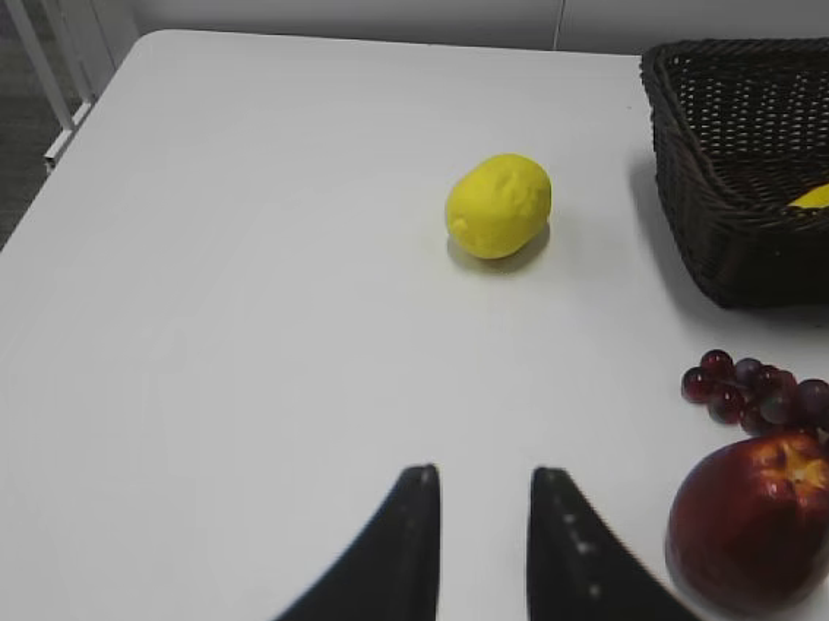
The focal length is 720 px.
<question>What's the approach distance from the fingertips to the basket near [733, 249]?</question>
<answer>271 mm</answer>
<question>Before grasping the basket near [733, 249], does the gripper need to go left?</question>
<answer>No</answer>
